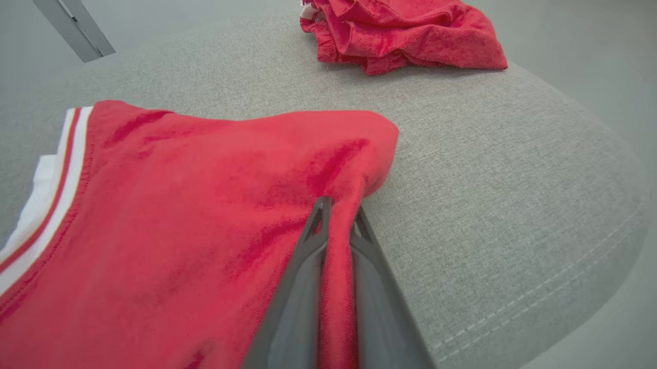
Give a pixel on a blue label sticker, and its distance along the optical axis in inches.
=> not in frame
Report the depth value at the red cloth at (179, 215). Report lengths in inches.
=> 4.4
